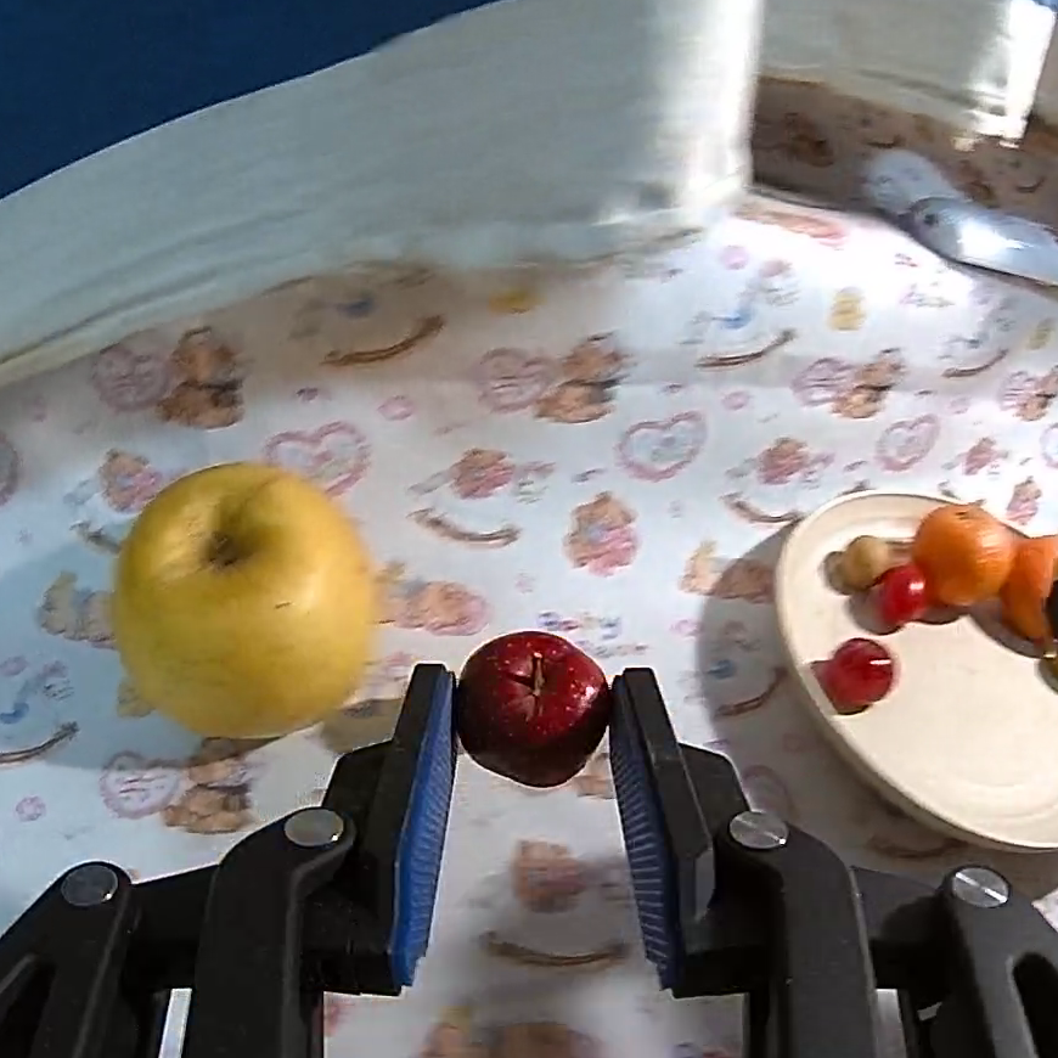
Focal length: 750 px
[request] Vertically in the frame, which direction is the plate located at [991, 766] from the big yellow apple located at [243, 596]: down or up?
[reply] Down
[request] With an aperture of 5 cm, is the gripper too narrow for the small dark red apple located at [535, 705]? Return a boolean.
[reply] False
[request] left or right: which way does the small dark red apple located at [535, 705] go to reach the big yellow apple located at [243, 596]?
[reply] Left
